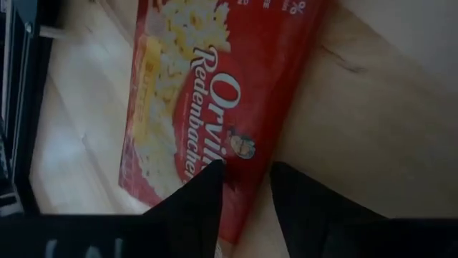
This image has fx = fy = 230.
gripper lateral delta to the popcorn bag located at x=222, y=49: 1.4 centimetres left
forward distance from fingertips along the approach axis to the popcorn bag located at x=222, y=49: 0.9 centimetres
